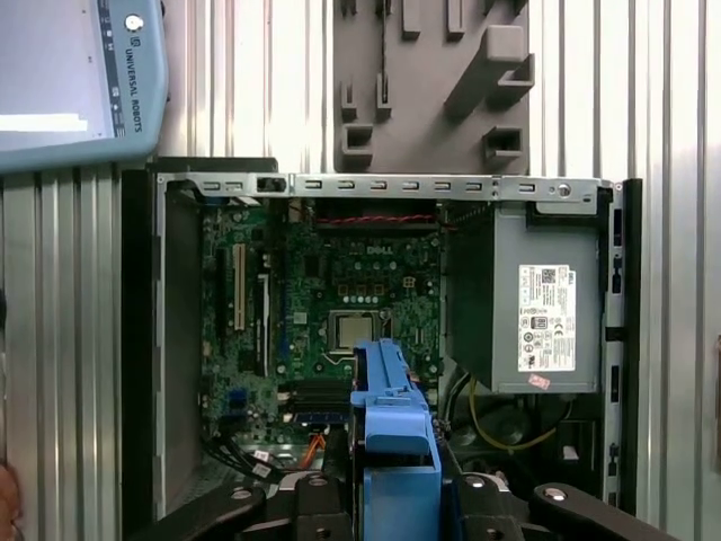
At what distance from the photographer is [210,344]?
45.4cm

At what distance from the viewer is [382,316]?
45.8 centimetres

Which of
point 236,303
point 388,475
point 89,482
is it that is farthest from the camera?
point 89,482

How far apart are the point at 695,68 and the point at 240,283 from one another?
0.543 m

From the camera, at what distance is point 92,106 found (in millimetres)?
427

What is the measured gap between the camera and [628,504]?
315mm

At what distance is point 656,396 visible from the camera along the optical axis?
1.601 ft

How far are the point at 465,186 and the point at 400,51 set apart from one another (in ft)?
0.772

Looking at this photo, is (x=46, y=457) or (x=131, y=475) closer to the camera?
(x=131, y=475)

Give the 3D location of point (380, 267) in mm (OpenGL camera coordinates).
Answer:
(20, 8, -456)

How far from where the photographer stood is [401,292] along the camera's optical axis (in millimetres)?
461

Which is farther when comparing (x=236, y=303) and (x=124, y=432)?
(x=236, y=303)

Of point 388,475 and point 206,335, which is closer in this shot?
point 388,475

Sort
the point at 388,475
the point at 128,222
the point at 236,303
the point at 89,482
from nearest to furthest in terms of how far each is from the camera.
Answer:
the point at 388,475 → the point at 128,222 → the point at 236,303 → the point at 89,482

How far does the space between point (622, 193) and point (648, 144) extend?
229 millimetres

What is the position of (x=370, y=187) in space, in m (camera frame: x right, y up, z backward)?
(0.006, 0.059, -0.302)

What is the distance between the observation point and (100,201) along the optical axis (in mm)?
462

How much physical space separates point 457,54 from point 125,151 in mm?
350

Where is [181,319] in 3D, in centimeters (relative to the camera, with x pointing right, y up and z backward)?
(-14.7, -3.6, -36.5)

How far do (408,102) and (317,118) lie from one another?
0.097 metres

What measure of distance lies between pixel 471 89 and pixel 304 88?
0.572 ft

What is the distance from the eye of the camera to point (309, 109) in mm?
467

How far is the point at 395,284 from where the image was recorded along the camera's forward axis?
0.461 meters
